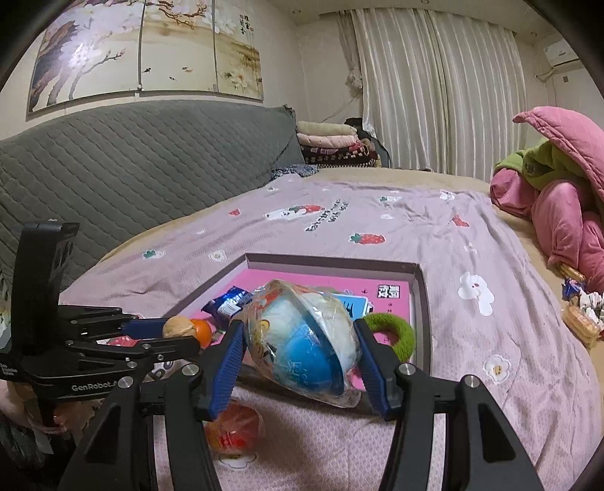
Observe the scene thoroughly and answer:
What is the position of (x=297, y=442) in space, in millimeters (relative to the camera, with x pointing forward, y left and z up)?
(144, 2, -141)

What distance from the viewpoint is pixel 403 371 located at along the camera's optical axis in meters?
0.072

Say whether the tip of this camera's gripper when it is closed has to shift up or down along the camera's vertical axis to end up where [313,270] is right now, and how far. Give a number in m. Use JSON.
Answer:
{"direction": "up", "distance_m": 0.026}

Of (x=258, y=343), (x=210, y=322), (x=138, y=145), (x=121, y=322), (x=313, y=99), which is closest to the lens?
(x=258, y=343)

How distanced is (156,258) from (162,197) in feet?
1.336

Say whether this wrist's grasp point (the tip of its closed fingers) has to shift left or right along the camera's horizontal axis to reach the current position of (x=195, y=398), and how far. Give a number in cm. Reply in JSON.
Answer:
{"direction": "left", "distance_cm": 3.7}

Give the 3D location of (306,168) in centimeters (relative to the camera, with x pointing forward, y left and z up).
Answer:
(152.1, -4.4, 67.1)

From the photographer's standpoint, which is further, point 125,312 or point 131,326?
point 125,312

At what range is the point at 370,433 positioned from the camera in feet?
0.466

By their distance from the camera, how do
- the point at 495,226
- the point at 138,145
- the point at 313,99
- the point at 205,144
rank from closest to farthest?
1. the point at 495,226
2. the point at 138,145
3. the point at 205,144
4. the point at 313,99

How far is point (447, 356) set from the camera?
185 mm

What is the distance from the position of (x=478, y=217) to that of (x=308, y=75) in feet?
9.175

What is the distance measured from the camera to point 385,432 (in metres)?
0.139

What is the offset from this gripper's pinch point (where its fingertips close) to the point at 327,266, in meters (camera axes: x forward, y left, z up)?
(0.240, -0.043, 0.033)

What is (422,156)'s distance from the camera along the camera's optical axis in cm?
217.9

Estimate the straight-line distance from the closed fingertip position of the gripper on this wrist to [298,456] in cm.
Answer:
11.1

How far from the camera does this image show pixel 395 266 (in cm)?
32.5

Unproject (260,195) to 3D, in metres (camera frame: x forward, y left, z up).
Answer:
(0.900, 0.160, 0.280)

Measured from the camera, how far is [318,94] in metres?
2.272

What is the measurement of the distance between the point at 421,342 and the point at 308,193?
0.738 m

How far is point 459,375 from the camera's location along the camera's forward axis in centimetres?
15.7

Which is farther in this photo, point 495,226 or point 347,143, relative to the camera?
point 347,143

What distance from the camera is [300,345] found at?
94mm

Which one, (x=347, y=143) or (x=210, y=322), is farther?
(x=347, y=143)

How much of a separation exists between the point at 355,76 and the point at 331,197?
2332mm

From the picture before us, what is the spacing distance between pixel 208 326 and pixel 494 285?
0.416 meters

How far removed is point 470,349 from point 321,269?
0.252 m
